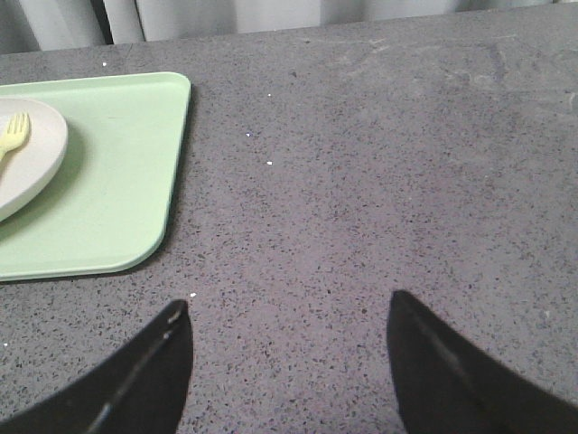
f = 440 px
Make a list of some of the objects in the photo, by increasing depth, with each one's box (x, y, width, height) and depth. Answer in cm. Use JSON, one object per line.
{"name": "green tray", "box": [0, 72, 191, 209], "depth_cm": 36.9}
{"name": "white plate", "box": [0, 98, 68, 124], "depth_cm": 40.3}
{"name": "yellow fork", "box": [0, 112, 30, 48], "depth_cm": 44.3}

